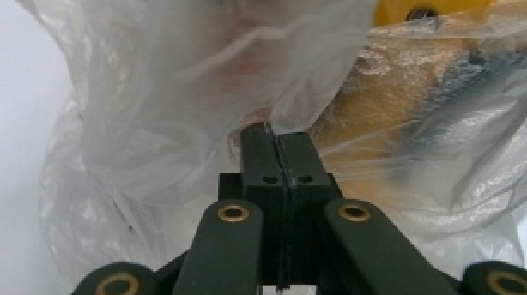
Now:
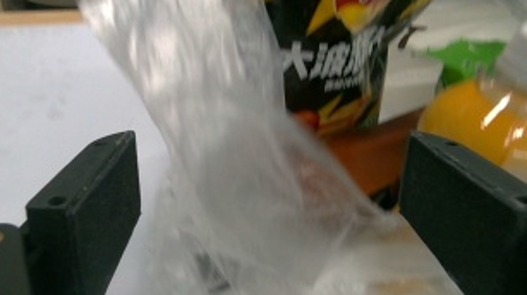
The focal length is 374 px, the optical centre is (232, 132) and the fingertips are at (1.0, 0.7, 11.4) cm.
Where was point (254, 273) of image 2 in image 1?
[173, 216]
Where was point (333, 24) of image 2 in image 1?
out of view
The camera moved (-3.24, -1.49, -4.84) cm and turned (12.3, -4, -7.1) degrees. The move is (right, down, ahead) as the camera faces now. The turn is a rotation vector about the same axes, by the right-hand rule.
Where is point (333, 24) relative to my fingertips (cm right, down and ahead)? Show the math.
Same point in image 1: out of view, so can't triangulate
Depth by eye ~ 19.9 cm
Right of the camera = (x - centre x) * depth / focal length = (333 - 232) * 19.9 / 374 = 5.4 cm
Down from the camera = (y - centre y) * depth / focal length = (24 - 132) * 19.9 / 374 = -5.7 cm
Offset = (right, down, depth) - fingertips = (5.4, -5.7, 19.9) - (1.0, 0.7, 11.4) = (4.4, -6.4, 8.5) cm
Would the fingertips close on that exact spot? no
